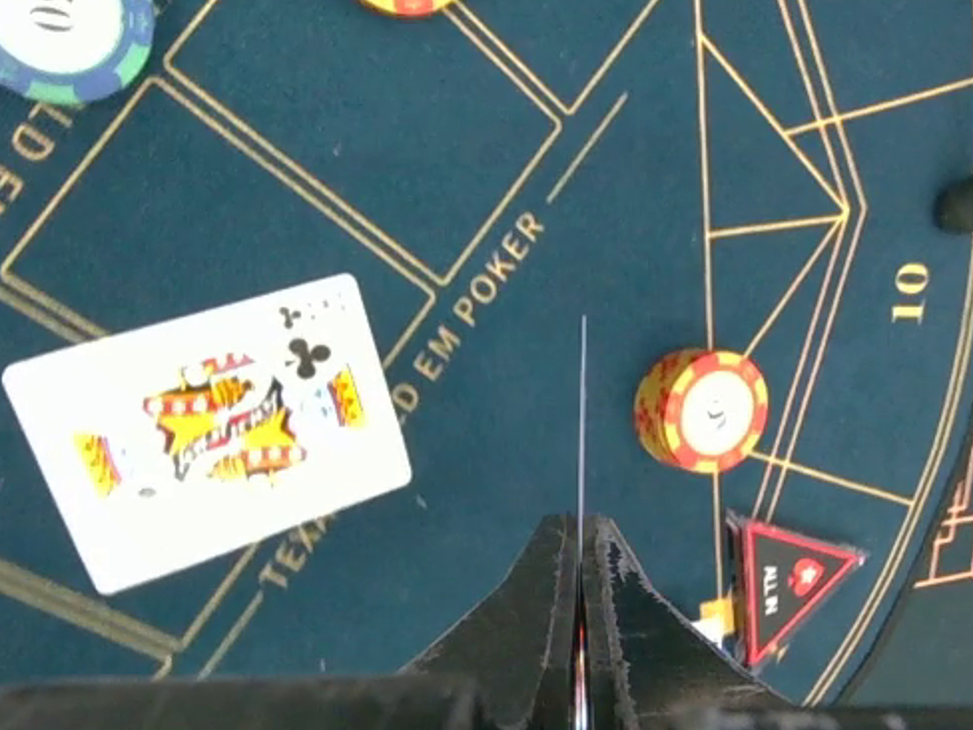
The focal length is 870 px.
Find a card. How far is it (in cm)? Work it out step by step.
Position in the image: (210, 429)
Edges: (48, 483), (386, 380)
Apparent size = sqrt((386 - 48)**2 + (483 - 380)**2) = 353 px
Real size ~ 8.9 cm
Distance = focal length * real size / apparent size = 870 * 8.9 / 353 = 21.9 cm
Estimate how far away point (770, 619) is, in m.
0.33
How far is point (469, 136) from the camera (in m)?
0.24
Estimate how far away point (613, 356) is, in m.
0.28
